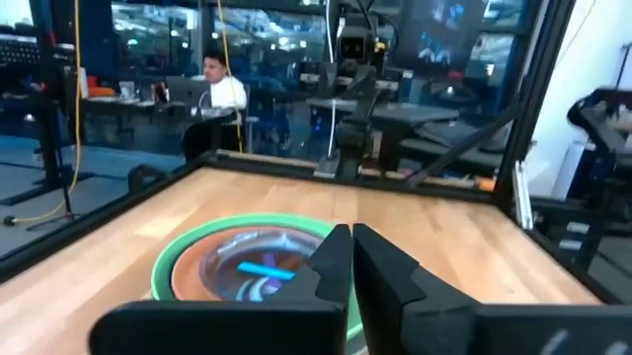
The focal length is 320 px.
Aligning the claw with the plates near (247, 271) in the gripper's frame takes 90 millimeters left and 160 millimeters down.
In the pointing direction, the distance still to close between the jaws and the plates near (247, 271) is 201 millimeters.
